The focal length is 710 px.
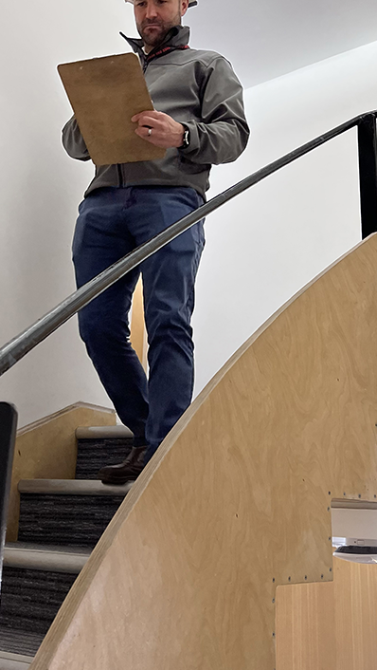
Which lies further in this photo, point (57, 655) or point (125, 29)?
point (125, 29)

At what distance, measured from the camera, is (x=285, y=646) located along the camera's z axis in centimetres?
442

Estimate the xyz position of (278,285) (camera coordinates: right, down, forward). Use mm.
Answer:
(488, -273, 3894)

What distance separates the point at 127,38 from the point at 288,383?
1.17 meters

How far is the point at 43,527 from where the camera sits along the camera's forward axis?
1.97m

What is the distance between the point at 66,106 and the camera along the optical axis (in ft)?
8.13

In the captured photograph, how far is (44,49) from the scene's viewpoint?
7.85 feet

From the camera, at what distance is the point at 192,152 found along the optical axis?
6.07 feet

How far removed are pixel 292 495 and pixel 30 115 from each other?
1.52 m

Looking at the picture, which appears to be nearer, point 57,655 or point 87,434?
point 57,655

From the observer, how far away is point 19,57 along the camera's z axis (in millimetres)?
2261

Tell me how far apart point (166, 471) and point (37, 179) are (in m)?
1.46

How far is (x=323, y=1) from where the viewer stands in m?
3.53

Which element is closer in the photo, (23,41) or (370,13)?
(23,41)

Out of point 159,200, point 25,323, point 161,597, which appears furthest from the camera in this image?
point 25,323

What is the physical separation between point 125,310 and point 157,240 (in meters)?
0.82

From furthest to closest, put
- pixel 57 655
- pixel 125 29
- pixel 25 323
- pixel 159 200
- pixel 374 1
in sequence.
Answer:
1. pixel 374 1
2. pixel 125 29
3. pixel 25 323
4. pixel 159 200
5. pixel 57 655

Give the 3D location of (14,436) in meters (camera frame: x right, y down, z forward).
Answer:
(-0.18, 0.11, 0.76)

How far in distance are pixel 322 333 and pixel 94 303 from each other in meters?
0.64

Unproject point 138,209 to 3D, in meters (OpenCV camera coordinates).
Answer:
(-0.13, -0.34, 1.90)

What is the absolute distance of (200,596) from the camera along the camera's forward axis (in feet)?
3.90

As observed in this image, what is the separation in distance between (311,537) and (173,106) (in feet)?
3.88

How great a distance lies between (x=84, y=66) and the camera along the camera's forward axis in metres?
1.60
